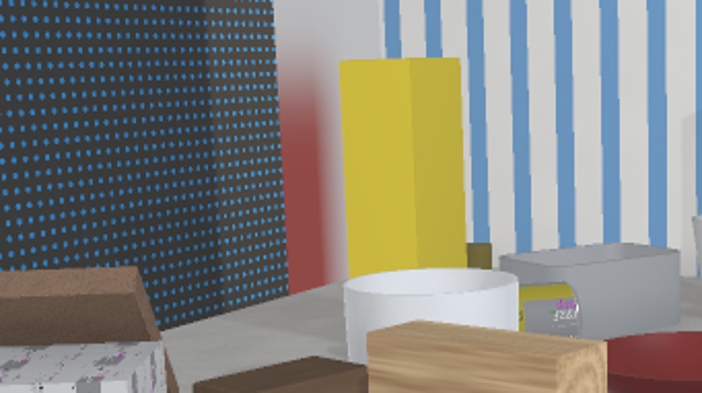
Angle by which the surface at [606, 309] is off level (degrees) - 90 deg
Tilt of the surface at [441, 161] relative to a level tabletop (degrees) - 90 deg
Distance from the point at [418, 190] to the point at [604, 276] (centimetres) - 16.2 centimetres
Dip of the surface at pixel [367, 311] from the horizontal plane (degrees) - 88 deg
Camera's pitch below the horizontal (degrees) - 5 deg
